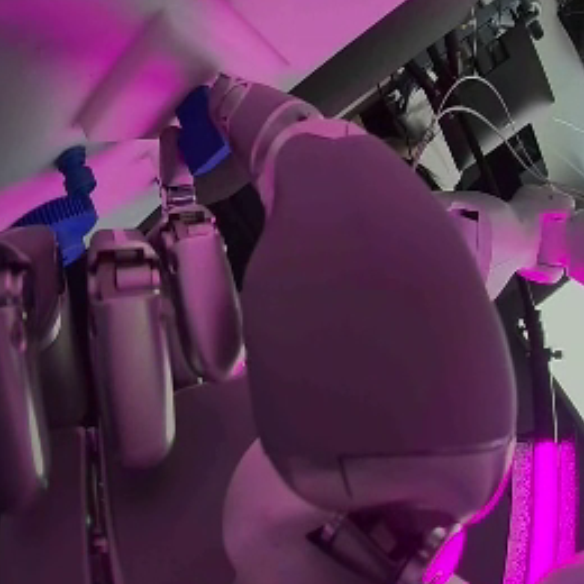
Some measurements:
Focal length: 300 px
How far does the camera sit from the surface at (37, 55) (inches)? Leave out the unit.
1.9
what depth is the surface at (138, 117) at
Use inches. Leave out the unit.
4.0
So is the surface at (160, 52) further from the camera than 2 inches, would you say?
Yes
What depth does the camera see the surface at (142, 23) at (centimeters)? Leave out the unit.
6.6
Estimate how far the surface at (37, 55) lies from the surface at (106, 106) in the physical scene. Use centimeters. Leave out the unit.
3.5
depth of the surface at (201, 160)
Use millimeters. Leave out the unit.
114
